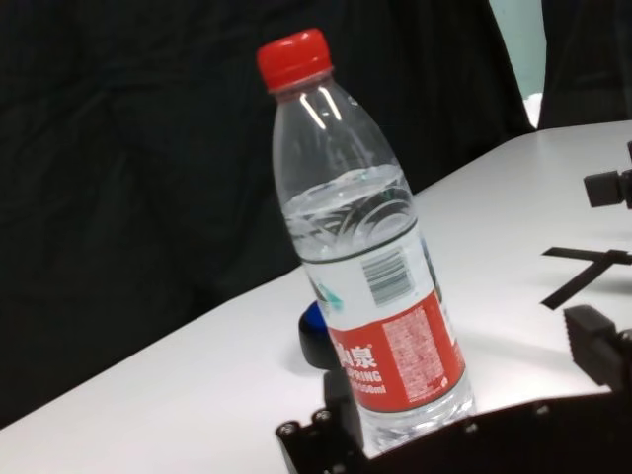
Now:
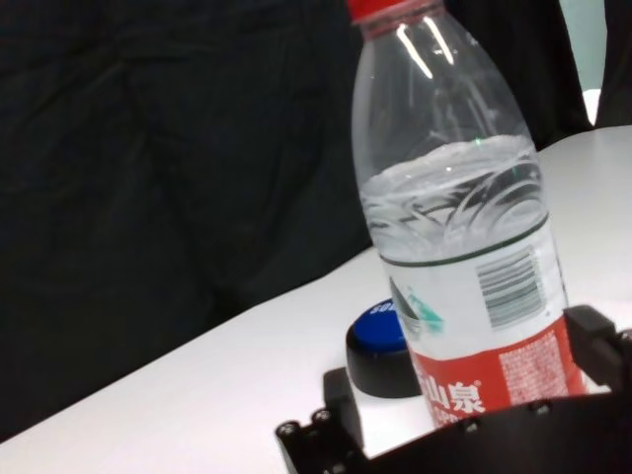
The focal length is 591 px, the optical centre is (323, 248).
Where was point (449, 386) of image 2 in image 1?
[351, 349]
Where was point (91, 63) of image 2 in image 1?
[77, 94]
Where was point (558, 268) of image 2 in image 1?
[426, 260]
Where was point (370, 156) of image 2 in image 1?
[286, 185]
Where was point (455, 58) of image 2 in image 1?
[341, 115]
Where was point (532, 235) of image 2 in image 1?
[401, 238]
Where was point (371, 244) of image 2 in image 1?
hidden
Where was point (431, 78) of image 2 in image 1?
[324, 129]
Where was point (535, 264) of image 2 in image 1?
[404, 258]
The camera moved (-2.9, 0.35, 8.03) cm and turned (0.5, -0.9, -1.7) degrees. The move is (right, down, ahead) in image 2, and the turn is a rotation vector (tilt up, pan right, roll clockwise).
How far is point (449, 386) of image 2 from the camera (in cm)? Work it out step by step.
Same point in image 1: (351, 349)
Lens distortion: small
Corrected for the turn = (351, 349) rotated by (-0.5, 0.9, 1.7) degrees = (357, 355)
Shift in x = 357 - 449 = -92 px
Pixels from centre = 357 - 323 = 34 px
Depth = (focal length × move right - pixels from centre × move ahead) / shift = (591 × (-2.9) - 34 × 8.03) / (-92) = (-1713.9 - 273.02) / (-92) = -1986.92 / (-92) = 21.6 cm
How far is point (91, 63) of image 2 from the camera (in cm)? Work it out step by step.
Same point in image 1: (77, 94)
Lens distortion: small
Corrected for the turn = (77, 94) rotated by (-0.5, 0.9, 1.7) degrees = (93, 93)
Shift in y = 93 - 63 = 30 px
Pixels from centre = 93 - 248 = -155 px
Depth = (focal length × move down - pixels from centre × move ahead) / shift = (591 × 0.35 - (-155) × 8.03) / 30 = (206.85 - (-1244.65)) / 30 = 1451.5 / 30 = 48.4 cm
